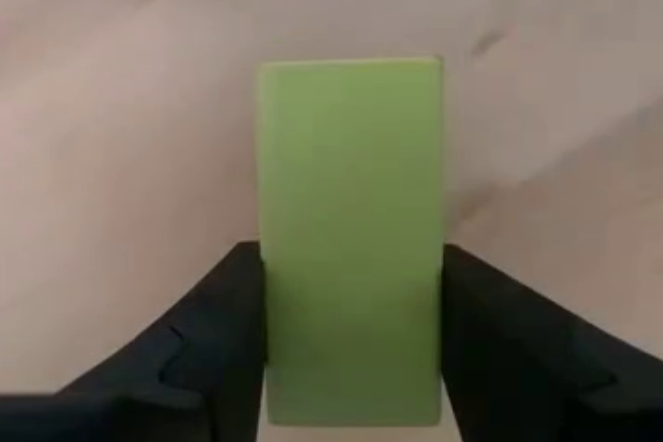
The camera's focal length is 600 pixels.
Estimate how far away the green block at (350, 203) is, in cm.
9.6
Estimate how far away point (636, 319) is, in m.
0.17
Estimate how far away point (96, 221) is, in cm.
16.0
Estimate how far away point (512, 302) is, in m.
0.08
